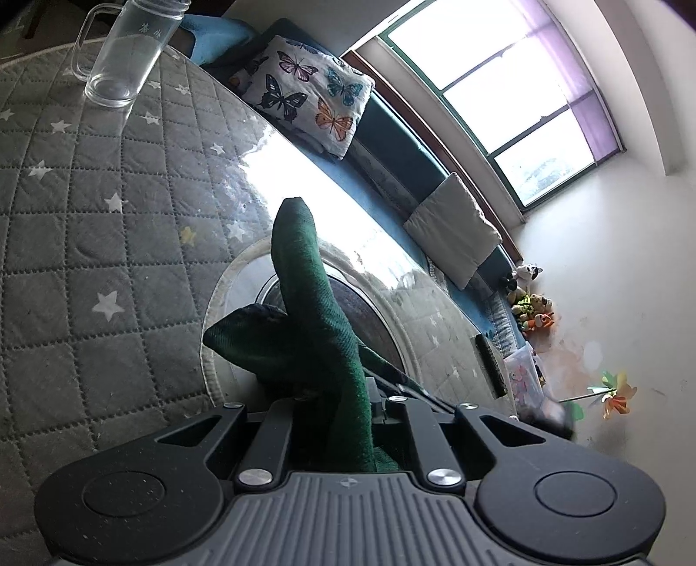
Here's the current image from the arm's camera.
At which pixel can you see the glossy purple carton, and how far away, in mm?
Glossy purple carton not found

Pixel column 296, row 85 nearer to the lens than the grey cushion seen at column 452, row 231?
Yes

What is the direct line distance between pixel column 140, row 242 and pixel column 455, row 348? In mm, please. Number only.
571

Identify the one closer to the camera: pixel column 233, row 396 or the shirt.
Not in the image

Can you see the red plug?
No

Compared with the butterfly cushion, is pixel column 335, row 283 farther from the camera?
No

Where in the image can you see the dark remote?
column 490, row 362

